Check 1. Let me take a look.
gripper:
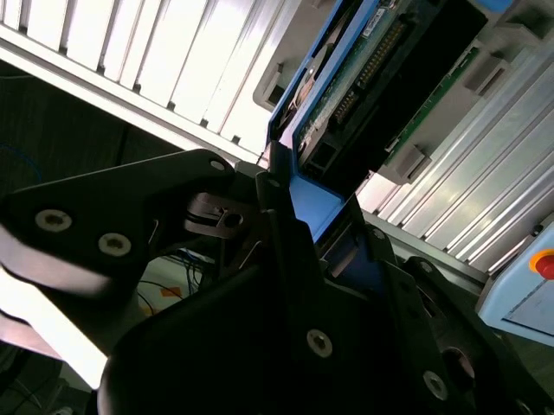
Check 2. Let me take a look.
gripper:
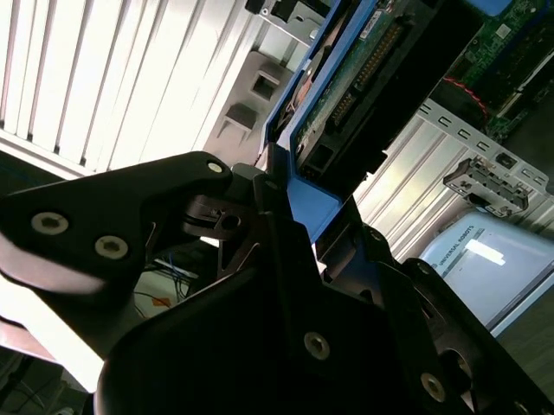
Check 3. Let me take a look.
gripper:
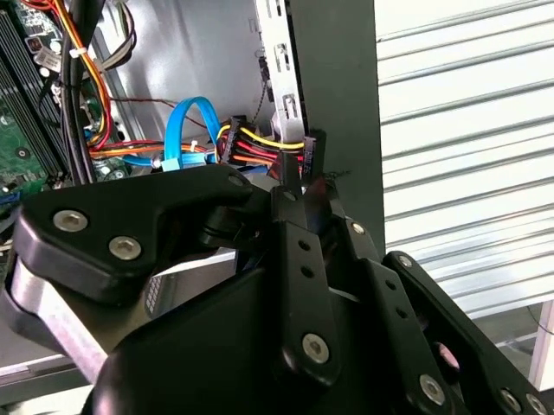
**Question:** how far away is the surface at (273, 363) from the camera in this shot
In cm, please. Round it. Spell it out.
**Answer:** six centimetres

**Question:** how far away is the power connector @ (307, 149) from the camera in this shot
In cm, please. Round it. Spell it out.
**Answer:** sixteen centimetres

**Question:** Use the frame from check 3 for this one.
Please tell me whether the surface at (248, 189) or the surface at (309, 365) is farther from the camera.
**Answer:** the surface at (248, 189)

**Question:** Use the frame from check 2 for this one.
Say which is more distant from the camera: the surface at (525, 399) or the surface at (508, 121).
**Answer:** the surface at (508, 121)

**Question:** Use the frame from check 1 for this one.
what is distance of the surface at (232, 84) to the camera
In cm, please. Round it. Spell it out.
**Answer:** thirty-six centimetres

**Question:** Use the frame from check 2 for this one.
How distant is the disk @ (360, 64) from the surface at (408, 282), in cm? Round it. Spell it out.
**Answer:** seven centimetres

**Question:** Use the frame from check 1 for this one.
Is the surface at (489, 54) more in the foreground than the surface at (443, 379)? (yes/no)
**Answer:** no

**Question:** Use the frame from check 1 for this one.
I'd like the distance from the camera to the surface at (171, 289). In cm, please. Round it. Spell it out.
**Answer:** one hundred forty-six centimetres

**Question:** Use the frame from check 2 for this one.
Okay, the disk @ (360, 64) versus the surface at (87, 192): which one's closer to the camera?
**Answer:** the surface at (87, 192)

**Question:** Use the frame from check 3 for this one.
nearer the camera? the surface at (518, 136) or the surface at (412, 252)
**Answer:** the surface at (518, 136)

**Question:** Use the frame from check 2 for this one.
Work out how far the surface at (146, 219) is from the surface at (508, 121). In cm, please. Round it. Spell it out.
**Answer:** forty-nine centimetres

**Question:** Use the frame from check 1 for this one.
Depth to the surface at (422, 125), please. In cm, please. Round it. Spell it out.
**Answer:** thirty-seven centimetres

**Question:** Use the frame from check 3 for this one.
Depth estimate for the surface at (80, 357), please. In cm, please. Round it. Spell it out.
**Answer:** six centimetres

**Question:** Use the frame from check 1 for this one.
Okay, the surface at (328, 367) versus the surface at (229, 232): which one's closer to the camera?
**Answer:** the surface at (328, 367)

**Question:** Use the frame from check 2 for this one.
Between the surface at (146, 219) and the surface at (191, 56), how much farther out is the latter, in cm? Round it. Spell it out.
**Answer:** thirty-five centimetres

